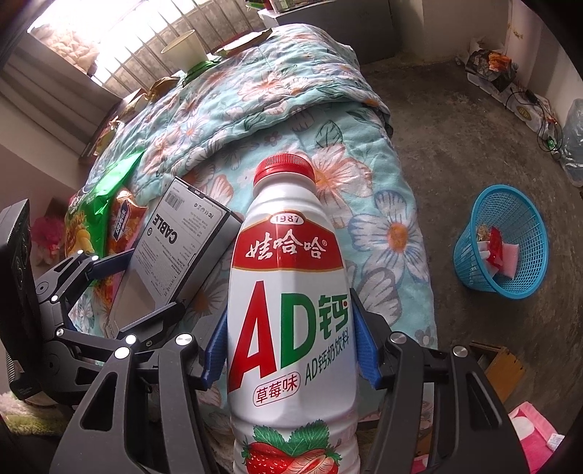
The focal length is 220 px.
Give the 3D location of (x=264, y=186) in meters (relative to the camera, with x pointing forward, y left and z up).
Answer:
(0.128, 0.014, 0.032)

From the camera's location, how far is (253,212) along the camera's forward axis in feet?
0.376

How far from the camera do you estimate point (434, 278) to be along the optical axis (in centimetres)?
52.5

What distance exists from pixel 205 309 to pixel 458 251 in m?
0.603

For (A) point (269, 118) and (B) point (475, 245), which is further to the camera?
(B) point (475, 245)

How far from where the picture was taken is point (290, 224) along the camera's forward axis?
10.0 cm

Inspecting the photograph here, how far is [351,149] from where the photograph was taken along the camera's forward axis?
159 millimetres

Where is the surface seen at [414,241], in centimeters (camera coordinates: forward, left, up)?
(13.1, -8.2, 0.0)

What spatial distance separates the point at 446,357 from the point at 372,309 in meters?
0.059

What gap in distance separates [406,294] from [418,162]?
69.3 centimetres

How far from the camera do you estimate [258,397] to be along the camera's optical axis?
6.8 cm

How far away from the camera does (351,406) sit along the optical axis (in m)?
0.070

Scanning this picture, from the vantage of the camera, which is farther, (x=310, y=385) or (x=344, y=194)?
(x=344, y=194)

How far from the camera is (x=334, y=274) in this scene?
0.316ft

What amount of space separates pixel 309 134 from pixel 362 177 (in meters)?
0.063

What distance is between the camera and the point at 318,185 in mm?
157

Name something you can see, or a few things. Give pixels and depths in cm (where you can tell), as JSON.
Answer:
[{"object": "blue trash basket", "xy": [503, 248]}, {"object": "red cap", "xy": [284, 167], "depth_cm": 12.8}, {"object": "cardboard box", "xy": [499, 368]}]

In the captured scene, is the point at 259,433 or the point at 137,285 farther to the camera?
the point at 137,285
